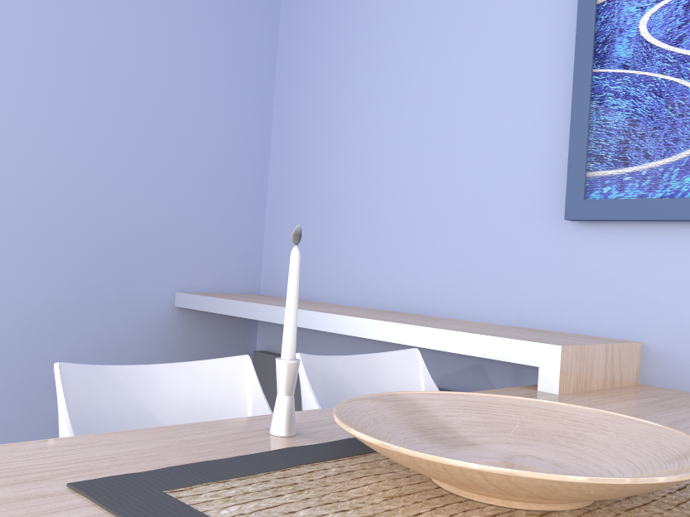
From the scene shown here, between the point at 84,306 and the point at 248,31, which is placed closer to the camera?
the point at 84,306

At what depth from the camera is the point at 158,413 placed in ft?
4.93

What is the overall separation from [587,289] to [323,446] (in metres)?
1.43

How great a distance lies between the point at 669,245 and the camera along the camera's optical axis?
214 cm

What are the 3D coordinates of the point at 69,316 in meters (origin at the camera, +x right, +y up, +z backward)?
(-1.07, -0.23, -2.83)

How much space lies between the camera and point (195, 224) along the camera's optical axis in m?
3.22

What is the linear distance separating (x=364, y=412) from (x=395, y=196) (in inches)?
73.9

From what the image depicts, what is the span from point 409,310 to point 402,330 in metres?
0.59

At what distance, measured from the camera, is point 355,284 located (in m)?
3.03

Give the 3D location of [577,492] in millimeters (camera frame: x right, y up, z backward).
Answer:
(249, -250, -795)

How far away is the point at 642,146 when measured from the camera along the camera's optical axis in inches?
84.2

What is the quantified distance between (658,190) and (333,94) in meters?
1.53

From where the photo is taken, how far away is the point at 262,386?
3299mm

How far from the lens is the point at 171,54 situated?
3098mm

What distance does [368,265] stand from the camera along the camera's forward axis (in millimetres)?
2986

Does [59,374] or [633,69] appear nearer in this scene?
[59,374]

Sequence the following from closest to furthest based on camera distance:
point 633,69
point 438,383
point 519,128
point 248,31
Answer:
1. point 633,69
2. point 519,128
3. point 438,383
4. point 248,31

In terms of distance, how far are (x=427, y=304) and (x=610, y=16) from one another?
1155mm

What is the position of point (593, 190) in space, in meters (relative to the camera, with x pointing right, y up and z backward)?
(0.75, 0.21, -2.24)

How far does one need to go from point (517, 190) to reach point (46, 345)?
1.83 meters

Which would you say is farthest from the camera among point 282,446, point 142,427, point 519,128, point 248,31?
point 248,31

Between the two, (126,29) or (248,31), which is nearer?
(126,29)

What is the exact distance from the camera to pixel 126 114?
296cm
